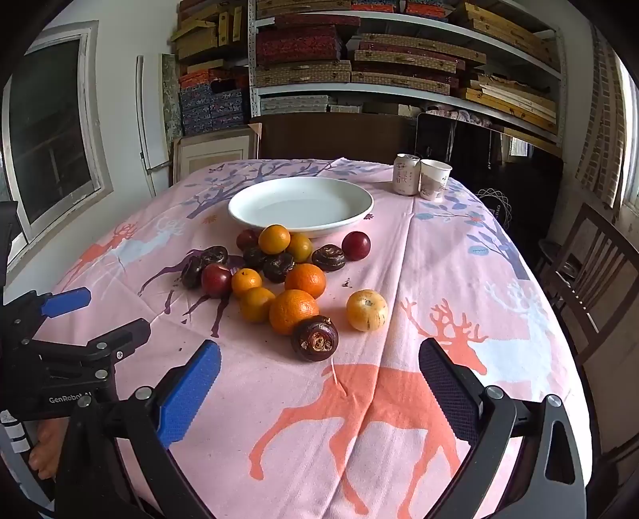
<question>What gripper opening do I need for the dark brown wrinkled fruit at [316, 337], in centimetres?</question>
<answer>Approximately 4.1 cm</answer>
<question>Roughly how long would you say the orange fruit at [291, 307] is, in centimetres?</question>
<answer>Approximately 4.6 cm</answer>
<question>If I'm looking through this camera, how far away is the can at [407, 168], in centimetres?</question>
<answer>Approximately 48.9 cm</answer>
